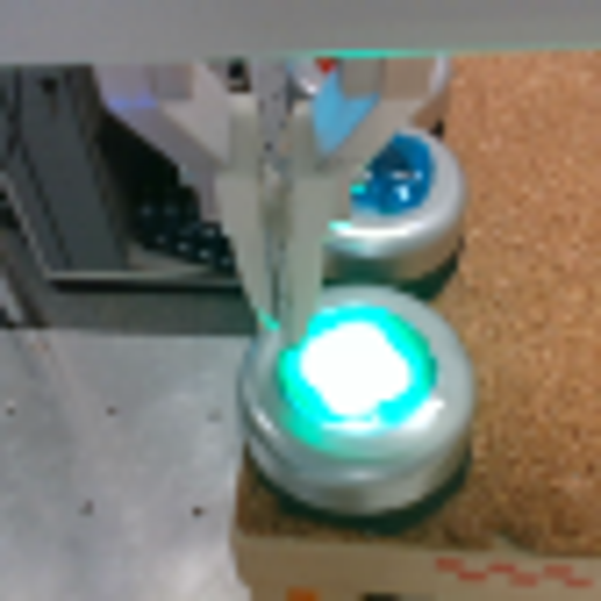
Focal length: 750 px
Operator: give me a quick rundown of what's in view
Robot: Pale gripper fingers reach down towards a round silver unit with a glowing green-white centre, sitting at the corner of a cork-topped surface. A similar silver unit with a blue centre is behind it. To the left there's a grey metal surface with small holes and some dark equipment.
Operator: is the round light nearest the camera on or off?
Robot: On, glowing brightly
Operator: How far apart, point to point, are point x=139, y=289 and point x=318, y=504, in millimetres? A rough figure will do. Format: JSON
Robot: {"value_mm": 1728}
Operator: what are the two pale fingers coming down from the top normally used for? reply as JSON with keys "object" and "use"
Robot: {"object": "gripper fingers", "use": "grasping and handling objects"}
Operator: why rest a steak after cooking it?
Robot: So it keeps more of its juices when cut
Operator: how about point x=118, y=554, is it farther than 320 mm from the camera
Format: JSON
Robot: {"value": true}
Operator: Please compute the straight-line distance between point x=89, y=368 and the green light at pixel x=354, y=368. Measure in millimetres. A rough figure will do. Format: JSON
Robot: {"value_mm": 599}
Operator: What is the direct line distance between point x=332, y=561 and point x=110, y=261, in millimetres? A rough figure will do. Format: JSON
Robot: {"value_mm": 1687}
